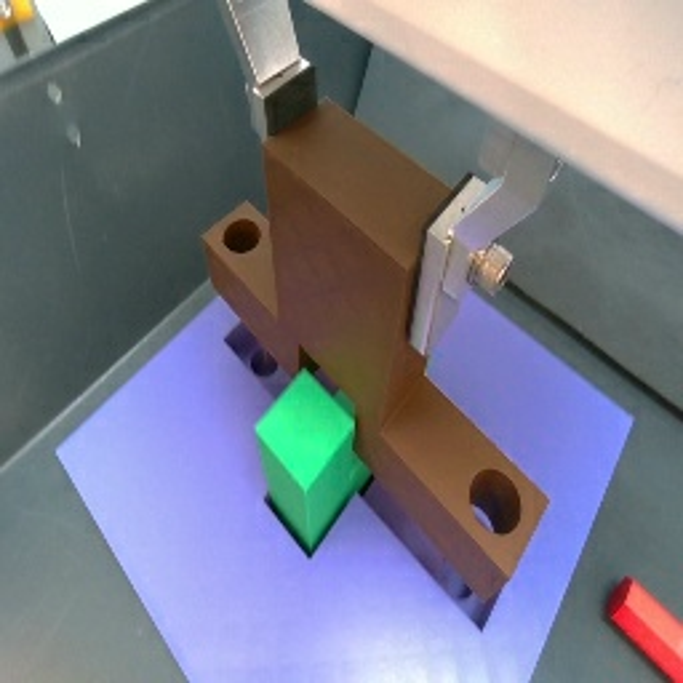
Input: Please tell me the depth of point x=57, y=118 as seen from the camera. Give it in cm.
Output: 24.3
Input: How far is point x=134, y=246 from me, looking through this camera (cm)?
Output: 29.8
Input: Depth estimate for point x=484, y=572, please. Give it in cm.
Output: 14.9
